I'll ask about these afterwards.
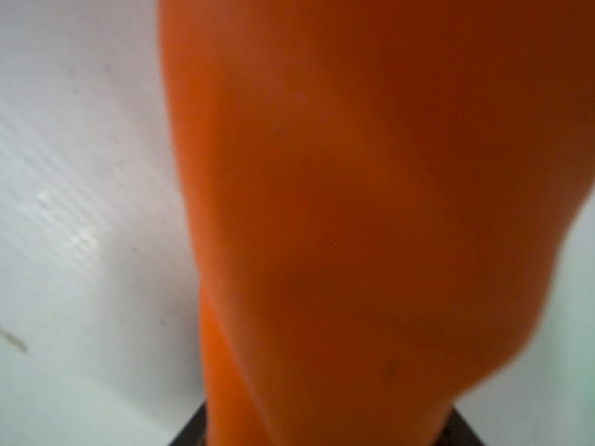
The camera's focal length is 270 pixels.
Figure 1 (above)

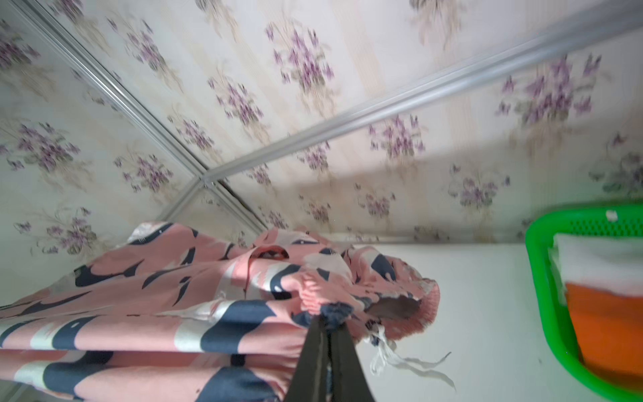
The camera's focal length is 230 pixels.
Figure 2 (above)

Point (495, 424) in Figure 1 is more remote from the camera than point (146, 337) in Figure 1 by 12.7 cm.
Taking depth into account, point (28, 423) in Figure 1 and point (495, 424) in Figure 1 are 28.9 cm apart.
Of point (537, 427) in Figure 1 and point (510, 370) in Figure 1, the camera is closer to point (510, 370) in Figure 1.
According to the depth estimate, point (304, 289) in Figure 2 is 9.6 cm from the camera.
